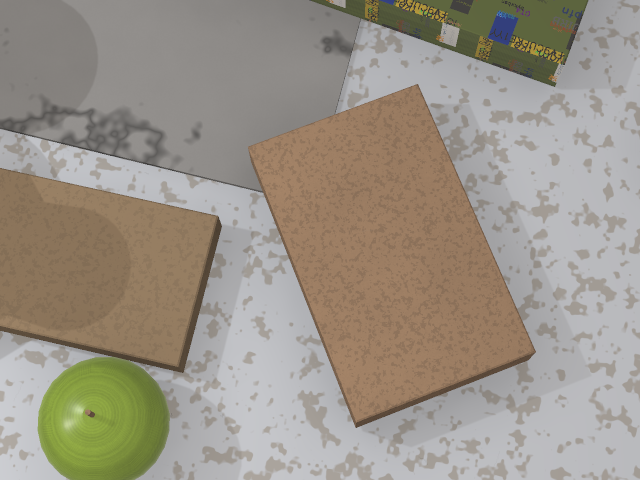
Question: How far away does point (x=73, y=272) sit from the point where this was shot?
(A) 0.599m
(B) 0.880m
(C) 0.278m
(D) 0.408m
Answer: (A) 0.599m

Question: Find the distance between the box at (x=389, y=255) and the camera.
(A) 0.590m
(B) 1.151m
Answer: (A) 0.590m

Question: Of point (x=113, y=422) and point (x=129, y=188), which is a longer way from the camera?
(A) point (x=113, y=422)
(B) point (x=129, y=188)
Answer: (B) point (x=129, y=188)

Question: Point (x=11, y=405): less than 0.3m from camera?
(A) Yes
(B) No
Answer: (B) No

Question: Tell me the distance between the camera and point (x=576, y=370).
(A) 0.603m
(B) 1.323m
Answer: (A) 0.603m

Question: From the camera, how far is point (x=213, y=139)?
(A) 0.367m
(B) 0.636m
Answer: (B) 0.636m

Question: How far away does point (x=472, y=353) sit from the point where this was shot?
(A) 0.396m
(B) 0.577m
(C) 0.841m
(D) 0.271m
Answer: (B) 0.577m

Question: If you measured straight from the box at (x=389, y=255) to point (x=11, y=405) with a ruler, what would you get?
(A) 0.205m
(B) 0.140m
Answer: (A) 0.205m

